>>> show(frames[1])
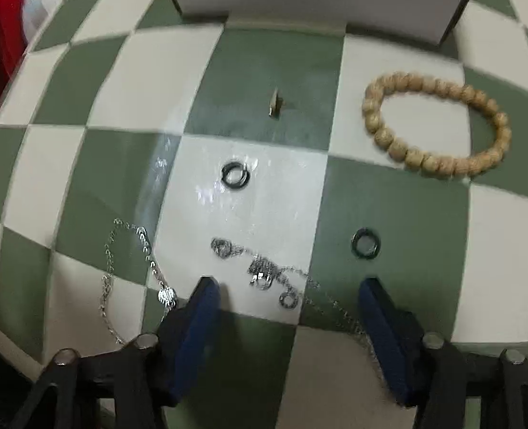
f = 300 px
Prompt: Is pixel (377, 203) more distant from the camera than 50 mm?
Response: yes

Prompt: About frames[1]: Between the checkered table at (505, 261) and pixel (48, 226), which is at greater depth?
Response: pixel (48, 226)

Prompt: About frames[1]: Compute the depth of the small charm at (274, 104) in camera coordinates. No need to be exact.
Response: roughly 137 mm

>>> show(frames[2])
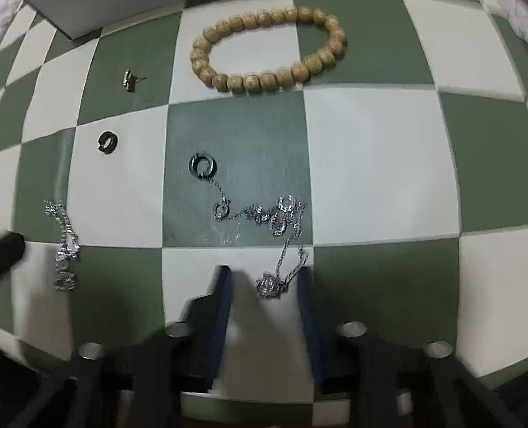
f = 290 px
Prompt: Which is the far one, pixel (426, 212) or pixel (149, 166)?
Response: pixel (149, 166)

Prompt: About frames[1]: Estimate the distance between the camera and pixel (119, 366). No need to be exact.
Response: roughly 64 mm

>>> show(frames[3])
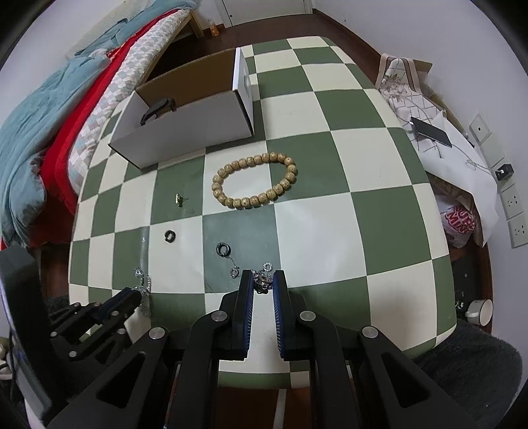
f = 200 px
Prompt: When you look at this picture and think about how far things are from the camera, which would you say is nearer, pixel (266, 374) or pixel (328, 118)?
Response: pixel (266, 374)

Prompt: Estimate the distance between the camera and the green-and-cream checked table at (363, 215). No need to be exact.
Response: roughly 172 mm

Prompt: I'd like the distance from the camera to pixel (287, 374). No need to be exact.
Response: roughly 144 mm

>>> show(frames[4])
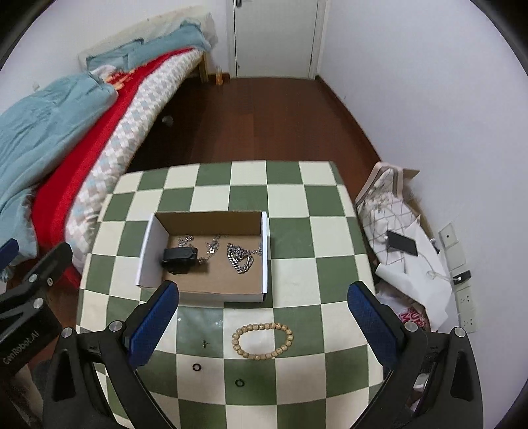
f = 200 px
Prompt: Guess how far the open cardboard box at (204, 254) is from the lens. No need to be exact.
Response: roughly 328 mm

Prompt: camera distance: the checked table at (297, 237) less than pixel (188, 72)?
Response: yes

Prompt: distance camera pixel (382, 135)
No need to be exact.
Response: roughly 956 mm

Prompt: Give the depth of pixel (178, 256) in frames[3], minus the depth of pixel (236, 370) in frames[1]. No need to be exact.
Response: 77 mm

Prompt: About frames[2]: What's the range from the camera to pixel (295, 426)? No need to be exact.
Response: roughly 120 mm

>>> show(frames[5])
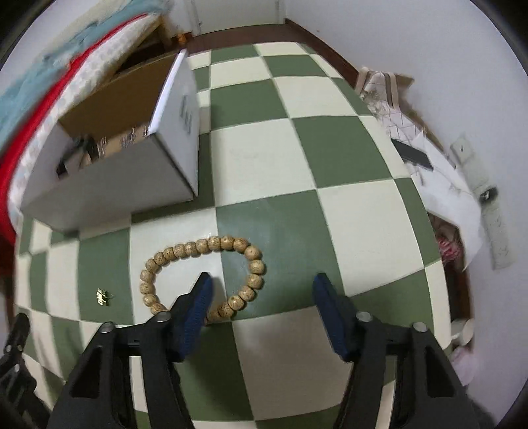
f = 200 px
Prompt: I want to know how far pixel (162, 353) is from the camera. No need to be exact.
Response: roughly 50 mm

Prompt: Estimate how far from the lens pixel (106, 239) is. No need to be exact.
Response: roughly 137 mm

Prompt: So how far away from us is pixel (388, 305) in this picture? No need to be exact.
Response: roughly 114 mm

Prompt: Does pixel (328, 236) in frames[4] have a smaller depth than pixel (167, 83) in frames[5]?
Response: no

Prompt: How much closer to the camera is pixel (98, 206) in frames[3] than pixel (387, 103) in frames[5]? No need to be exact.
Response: 249 mm

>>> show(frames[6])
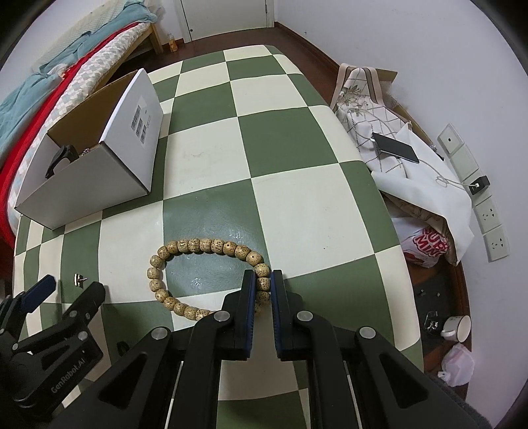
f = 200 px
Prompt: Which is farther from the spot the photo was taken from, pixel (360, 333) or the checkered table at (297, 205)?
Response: the checkered table at (297, 205)

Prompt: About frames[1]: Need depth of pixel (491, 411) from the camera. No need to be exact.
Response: roughly 43 mm

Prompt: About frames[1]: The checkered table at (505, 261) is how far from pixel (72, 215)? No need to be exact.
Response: roughly 239 mm

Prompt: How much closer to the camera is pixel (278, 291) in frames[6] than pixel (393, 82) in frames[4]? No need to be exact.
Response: 612 mm

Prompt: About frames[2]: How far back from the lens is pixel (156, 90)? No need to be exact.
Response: roughly 151 mm

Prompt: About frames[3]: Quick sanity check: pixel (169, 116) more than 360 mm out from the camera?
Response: no

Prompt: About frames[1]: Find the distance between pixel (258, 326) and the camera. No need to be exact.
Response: roughly 124 mm

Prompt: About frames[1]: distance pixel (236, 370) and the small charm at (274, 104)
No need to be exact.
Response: roughly 127 mm

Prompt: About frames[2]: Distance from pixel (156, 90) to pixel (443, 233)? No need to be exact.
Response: roughly 174 mm

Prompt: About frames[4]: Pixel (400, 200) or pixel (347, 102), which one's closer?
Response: pixel (400, 200)

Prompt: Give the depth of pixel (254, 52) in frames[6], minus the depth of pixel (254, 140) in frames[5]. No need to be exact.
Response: 86 mm

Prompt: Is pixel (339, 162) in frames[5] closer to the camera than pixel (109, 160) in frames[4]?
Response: yes

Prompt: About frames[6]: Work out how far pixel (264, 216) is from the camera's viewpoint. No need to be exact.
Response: roughly 143 mm

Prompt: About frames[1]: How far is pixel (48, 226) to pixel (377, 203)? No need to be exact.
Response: roughly 189 mm

